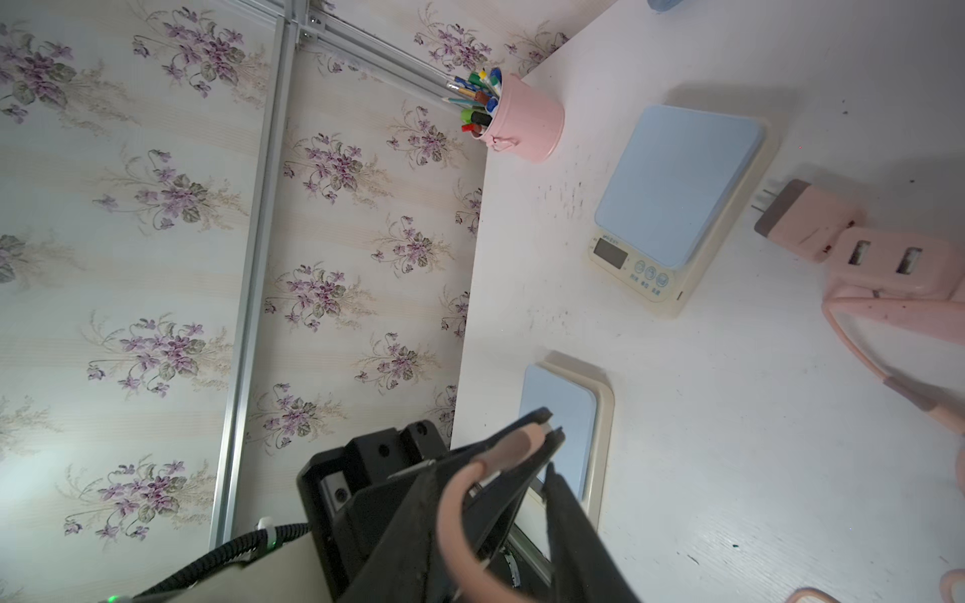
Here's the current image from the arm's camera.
Would an arrow drawn from the gripper pointing away from the pink plug adapter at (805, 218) aim to the left or right?
Answer:
left
If I tell the robot to shift its gripper leftward in the camera frame, will that help it reach the pink plug adapter?
Answer:
no
